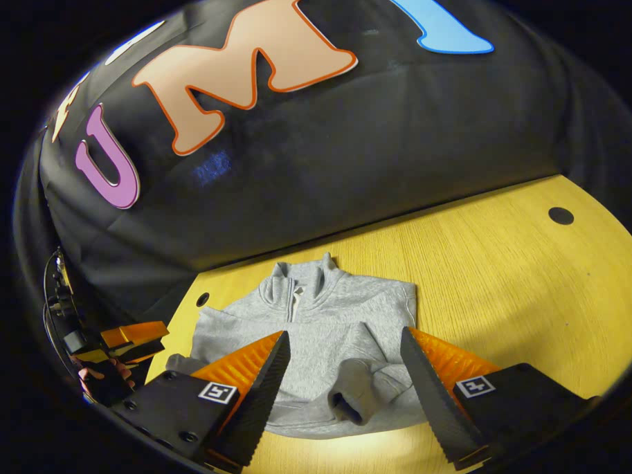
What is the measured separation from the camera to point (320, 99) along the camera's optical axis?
29.5 cm

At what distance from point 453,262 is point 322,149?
0.30 meters

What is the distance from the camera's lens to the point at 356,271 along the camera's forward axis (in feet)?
1.19

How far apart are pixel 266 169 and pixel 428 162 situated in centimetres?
29.2

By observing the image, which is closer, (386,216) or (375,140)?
(375,140)

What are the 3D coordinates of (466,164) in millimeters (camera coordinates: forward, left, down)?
(318, -272, -157)

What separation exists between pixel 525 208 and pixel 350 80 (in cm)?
40.2

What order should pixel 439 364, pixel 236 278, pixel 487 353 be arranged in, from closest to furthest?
1. pixel 439 364
2. pixel 487 353
3. pixel 236 278

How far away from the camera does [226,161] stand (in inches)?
14.97

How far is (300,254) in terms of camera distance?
1.573ft

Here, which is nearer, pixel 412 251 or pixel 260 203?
pixel 412 251

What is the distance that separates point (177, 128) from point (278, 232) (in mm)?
345

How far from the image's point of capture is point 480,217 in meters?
0.32

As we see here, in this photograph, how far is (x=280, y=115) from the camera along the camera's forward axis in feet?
1.04

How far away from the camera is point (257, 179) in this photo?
40.3 centimetres

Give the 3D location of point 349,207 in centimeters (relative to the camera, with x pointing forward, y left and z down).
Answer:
(41.8, -6.4, -6.5)

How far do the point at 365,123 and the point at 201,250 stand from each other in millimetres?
524

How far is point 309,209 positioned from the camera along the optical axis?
434mm

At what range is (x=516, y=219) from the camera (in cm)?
26.6

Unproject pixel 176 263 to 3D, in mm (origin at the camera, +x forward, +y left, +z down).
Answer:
(601, 450, 91)

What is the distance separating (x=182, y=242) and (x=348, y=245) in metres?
0.45

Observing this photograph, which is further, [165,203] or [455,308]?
[165,203]

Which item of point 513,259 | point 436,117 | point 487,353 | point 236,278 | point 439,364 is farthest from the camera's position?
point 236,278
